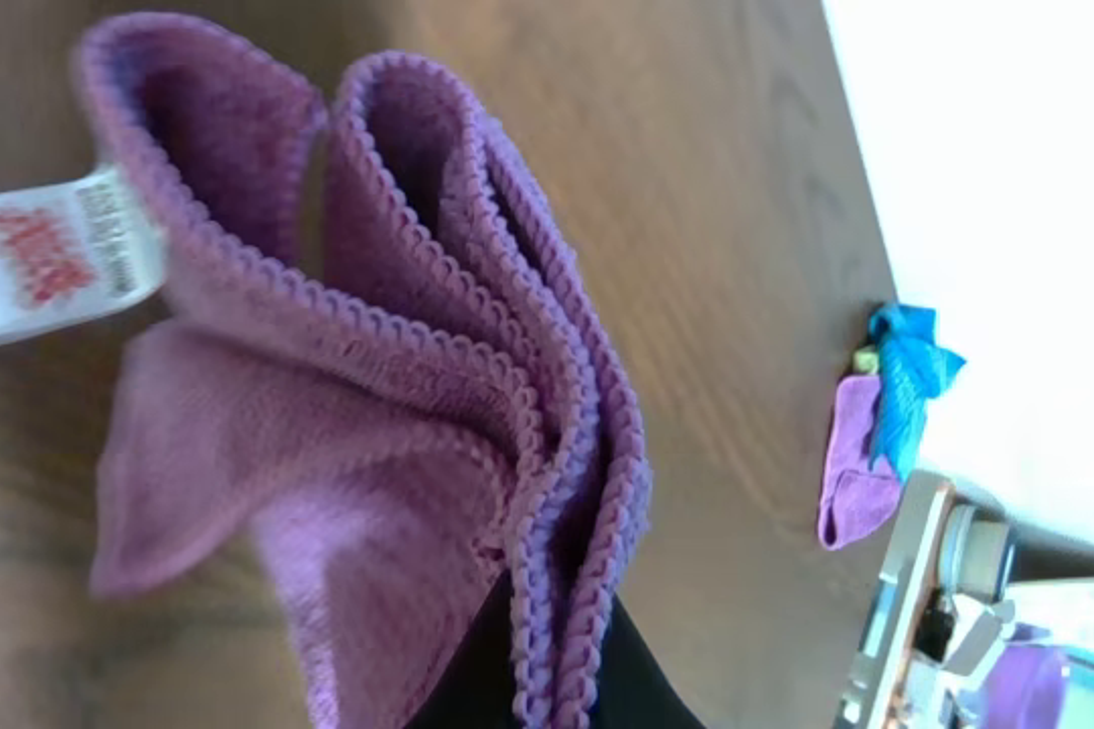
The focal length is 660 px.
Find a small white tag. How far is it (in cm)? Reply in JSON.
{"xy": [51, 250], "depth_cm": 16.8}
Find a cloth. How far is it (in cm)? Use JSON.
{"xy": [862, 482], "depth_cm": 73.1}
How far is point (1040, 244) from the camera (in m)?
0.668
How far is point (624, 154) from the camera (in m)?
0.355
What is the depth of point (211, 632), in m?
0.227
